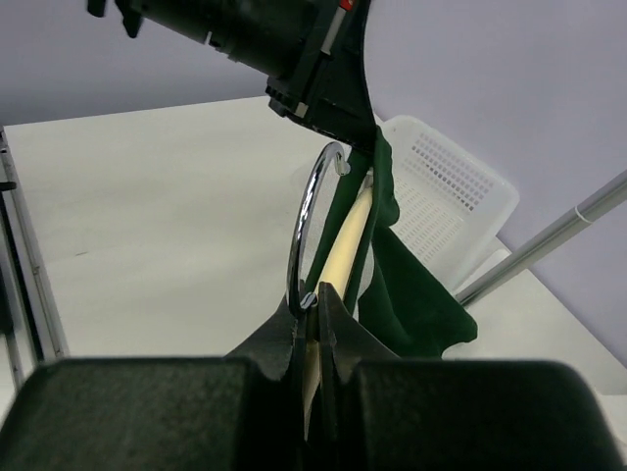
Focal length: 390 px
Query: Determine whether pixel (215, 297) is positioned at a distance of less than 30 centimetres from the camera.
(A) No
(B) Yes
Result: (A)
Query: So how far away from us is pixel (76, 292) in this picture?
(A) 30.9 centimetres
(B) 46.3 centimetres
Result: (B)
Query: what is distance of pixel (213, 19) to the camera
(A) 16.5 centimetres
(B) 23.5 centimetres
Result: (B)
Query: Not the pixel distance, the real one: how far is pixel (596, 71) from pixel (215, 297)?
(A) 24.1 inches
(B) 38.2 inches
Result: (A)
